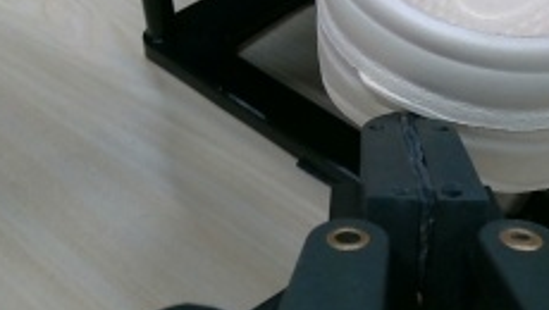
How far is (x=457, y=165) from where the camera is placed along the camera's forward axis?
8.4cm

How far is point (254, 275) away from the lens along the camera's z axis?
232 mm

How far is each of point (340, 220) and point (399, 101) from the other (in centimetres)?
4.4

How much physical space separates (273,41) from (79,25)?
119mm

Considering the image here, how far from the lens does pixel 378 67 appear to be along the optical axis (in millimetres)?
107

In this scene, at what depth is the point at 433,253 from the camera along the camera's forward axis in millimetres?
77

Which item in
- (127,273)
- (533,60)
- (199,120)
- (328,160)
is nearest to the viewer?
(533,60)

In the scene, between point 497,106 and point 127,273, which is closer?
point 497,106

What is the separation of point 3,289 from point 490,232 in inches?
8.50

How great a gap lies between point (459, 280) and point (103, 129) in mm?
239

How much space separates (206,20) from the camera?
32.2 cm

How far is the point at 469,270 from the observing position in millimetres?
76

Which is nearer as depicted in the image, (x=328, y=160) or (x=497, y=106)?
(x=497, y=106)

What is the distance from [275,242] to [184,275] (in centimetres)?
4.1

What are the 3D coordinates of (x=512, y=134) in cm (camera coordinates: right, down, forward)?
(4.9, -0.4, 10.0)

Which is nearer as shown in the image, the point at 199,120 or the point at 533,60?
the point at 533,60

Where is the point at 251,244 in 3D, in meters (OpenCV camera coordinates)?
(-0.009, 0.040, 0.242)

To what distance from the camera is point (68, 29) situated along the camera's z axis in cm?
33.4

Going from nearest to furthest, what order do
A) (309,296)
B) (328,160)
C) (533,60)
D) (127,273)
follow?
(309,296)
(533,60)
(127,273)
(328,160)

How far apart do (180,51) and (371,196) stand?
24.5 cm

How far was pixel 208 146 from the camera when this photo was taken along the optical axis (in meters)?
0.277

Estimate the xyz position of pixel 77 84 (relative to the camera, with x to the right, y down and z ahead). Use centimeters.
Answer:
(-10.7, -3.9, 30.5)

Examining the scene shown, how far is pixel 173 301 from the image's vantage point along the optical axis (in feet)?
0.741
